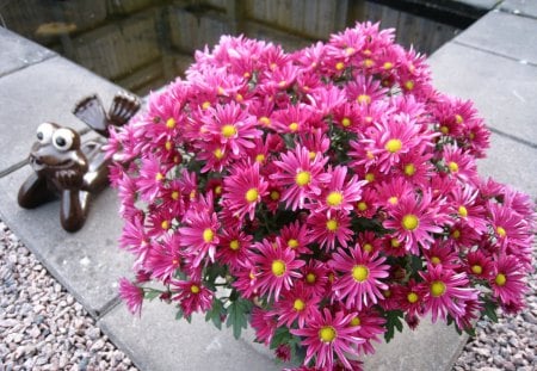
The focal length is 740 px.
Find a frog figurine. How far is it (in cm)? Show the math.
Location: (74, 160)
Opposite edges: (32, 208), (118, 93)
Apparent size = sqrt((118 - 32)^2 + (208 - 93)^2) = 144 px
True size: about 19.8 cm
Depth = focal length * true size / apparent size = 740 * 19.8 / 144 = 101.8 cm
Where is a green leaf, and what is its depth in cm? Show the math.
Location: (238, 316)
Opposite edges: (234, 337), (240, 298)
Apparent size = sqrt((240 - 234)^2 + (337 - 298)^2) = 39 px
True size: about 3.7 cm
Depth = focal length * true size / apparent size = 740 * 3.7 / 39 = 70.2 cm
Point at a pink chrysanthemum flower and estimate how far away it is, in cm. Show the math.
Location: (300, 177)
Opposite edges: (289, 208), (308, 150)
Apparent size = sqrt((308 - 289)^2 + (208 - 150)^2) = 61 px
True size: about 5.1 cm
Depth = focal length * true size / apparent size = 740 * 5.1 / 61 = 61.9 cm
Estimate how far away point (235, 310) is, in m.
0.702
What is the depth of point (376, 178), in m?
0.635
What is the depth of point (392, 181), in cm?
62.1
